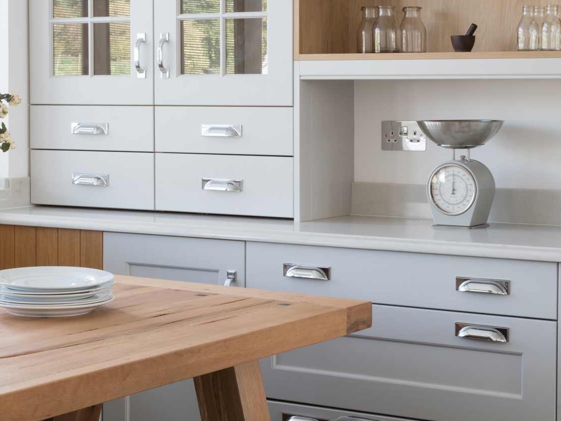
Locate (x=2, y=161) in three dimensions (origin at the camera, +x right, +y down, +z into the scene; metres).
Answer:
(-0.99, -0.18, 3.42)

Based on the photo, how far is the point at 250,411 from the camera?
6.24ft

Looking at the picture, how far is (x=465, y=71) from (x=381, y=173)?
0.65 m

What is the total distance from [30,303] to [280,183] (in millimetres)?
1382

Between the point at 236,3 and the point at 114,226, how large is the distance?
81 centimetres

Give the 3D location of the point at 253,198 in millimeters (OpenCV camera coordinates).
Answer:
(-88, -38, 3093)

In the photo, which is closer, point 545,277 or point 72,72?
point 545,277

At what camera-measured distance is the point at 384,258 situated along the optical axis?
2.63 meters

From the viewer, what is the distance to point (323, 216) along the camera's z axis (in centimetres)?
316

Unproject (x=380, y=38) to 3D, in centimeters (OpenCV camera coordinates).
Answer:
(32, -54, 303)

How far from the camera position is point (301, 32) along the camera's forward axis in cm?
298

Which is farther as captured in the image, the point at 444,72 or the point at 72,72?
the point at 72,72

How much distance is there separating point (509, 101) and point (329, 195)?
658mm

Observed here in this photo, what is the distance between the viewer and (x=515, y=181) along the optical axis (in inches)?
122

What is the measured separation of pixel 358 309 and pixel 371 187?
57.3 inches

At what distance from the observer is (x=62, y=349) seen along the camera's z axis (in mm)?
1535

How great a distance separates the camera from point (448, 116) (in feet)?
10.4

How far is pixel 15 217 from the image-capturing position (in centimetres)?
319

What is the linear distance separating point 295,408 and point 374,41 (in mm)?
1170

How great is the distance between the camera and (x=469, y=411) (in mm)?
2541
